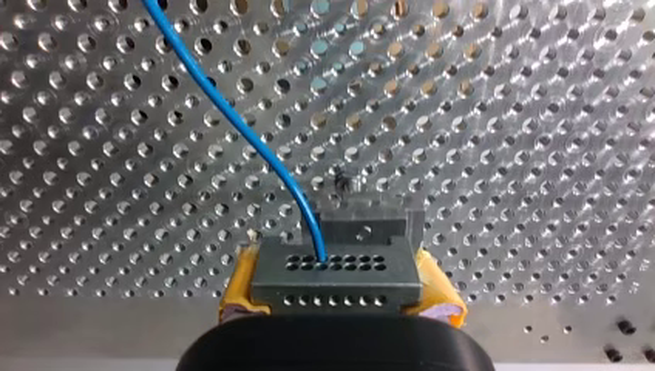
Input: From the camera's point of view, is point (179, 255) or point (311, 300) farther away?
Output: point (179, 255)
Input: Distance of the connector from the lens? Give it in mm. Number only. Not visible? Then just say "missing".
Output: 125
